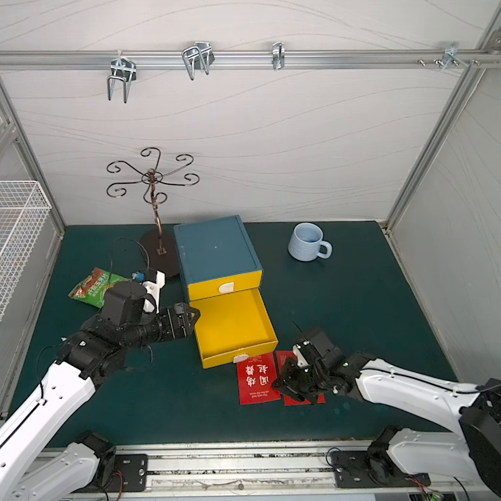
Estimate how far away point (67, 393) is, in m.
0.48
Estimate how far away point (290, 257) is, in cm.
115.8
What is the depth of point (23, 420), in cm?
44.5
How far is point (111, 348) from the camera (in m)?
0.53
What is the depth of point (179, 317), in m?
0.67
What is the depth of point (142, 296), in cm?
57.9
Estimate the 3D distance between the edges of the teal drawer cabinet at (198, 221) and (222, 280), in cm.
20.0
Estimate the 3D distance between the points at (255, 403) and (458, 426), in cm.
47.2
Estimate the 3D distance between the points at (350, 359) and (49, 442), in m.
0.52
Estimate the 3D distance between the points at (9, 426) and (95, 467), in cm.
25.5
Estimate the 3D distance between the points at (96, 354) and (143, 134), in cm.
69.5
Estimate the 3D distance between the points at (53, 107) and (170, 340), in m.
0.71
